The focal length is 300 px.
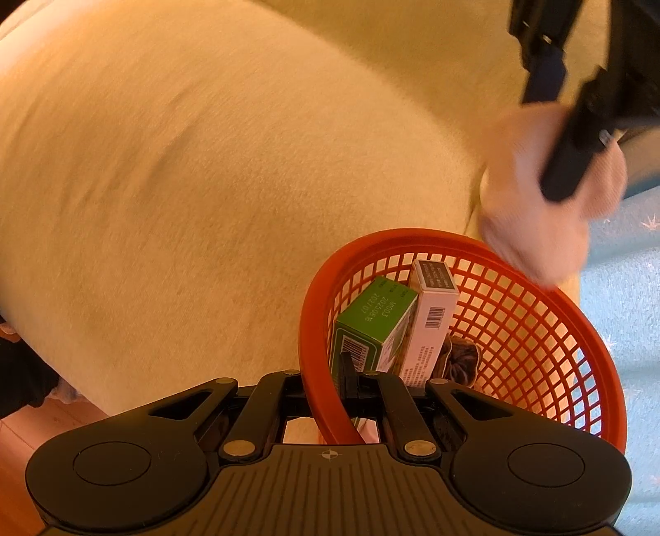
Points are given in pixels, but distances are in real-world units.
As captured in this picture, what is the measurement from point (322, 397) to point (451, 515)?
2.14 inches

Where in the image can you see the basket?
[536, 342]

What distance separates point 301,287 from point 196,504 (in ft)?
0.66

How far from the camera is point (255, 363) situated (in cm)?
20.6

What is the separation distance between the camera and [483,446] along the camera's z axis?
5.0cm

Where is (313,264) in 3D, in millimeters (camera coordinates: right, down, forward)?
(-10, -15, 243)

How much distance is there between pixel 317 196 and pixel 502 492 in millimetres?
251

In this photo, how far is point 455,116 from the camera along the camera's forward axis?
0.39 metres

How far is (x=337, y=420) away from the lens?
8.0 centimetres

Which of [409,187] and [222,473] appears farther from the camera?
[409,187]

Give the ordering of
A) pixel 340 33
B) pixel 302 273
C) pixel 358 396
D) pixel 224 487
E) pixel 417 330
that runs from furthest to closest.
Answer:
pixel 340 33, pixel 302 273, pixel 417 330, pixel 358 396, pixel 224 487

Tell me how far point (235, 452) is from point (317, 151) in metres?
0.27

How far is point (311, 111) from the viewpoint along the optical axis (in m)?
0.28

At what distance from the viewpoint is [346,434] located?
77 millimetres

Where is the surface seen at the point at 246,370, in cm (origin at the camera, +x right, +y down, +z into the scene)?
(-5.7, 6.3, 20.3)

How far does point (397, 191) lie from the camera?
302mm

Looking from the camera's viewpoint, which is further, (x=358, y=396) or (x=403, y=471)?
(x=358, y=396)

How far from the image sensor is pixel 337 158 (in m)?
0.28
